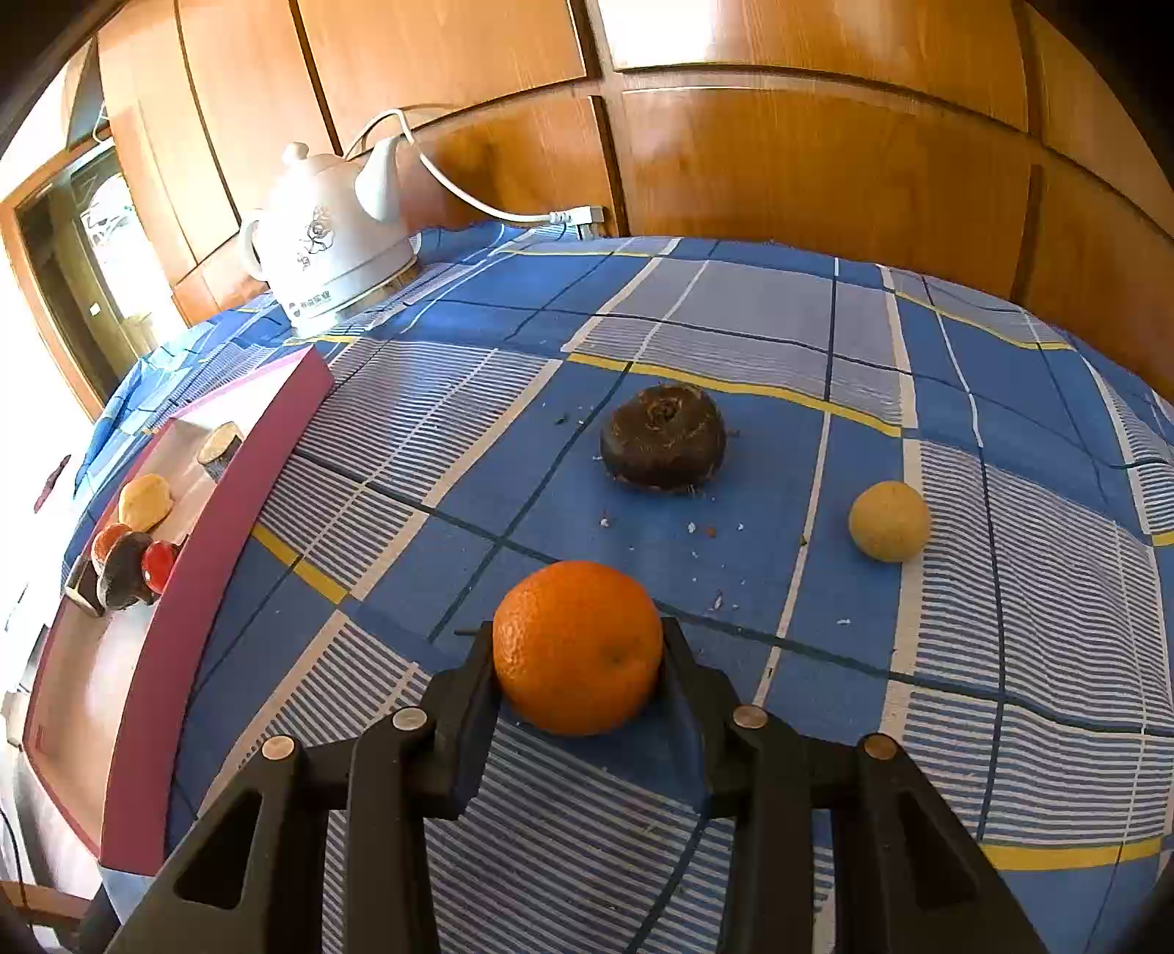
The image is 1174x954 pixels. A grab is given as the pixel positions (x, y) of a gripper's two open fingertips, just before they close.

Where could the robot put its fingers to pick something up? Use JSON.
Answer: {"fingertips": [[825, 493], [943, 573]]}

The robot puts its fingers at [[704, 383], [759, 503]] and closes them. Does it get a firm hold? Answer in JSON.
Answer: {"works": false, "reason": "slips"}

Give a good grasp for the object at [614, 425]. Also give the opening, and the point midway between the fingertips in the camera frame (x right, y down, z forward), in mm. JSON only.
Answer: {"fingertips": [[574, 452], [753, 448]], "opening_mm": 65, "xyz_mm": [31, -23, 158]}

